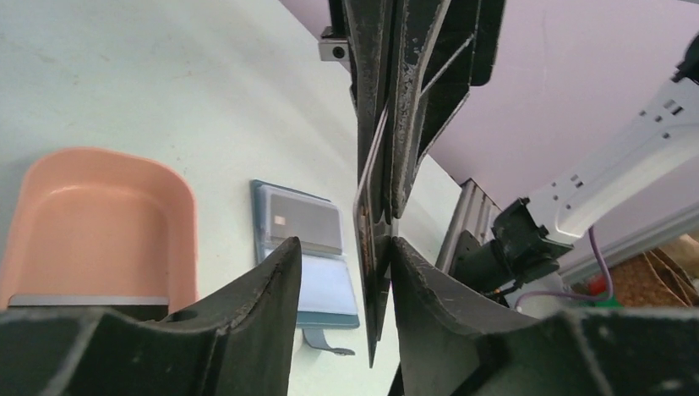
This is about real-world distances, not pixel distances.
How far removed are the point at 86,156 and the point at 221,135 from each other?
0.161 m

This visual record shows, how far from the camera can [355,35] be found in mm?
106

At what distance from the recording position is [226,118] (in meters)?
0.424

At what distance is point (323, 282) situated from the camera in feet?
1.167

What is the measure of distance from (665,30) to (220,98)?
2.248ft

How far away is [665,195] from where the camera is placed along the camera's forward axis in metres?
0.651

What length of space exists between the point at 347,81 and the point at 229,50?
0.829 feet

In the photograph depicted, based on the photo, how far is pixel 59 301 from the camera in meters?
0.221

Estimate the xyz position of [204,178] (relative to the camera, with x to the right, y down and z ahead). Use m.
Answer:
(-0.141, -0.019, 0.354)

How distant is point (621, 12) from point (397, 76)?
69.4 centimetres

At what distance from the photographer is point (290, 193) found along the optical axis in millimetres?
387

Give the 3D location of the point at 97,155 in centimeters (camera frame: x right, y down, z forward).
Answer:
(-17.9, -3.0, 25.5)

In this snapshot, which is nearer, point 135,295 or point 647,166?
point 135,295

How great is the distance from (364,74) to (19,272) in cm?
24.9

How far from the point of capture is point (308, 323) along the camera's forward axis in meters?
0.320

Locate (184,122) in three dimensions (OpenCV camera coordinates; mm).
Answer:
(-173, -79, 380)

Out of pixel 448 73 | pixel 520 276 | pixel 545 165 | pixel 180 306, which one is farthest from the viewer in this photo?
pixel 545 165

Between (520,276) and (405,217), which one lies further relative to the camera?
(405,217)

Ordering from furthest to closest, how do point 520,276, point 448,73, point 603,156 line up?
point 520,276 > point 603,156 > point 448,73

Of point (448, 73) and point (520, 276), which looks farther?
point (520, 276)

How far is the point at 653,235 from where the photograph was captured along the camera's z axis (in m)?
0.671

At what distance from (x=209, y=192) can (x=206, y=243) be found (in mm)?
57

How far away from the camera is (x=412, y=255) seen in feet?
0.386
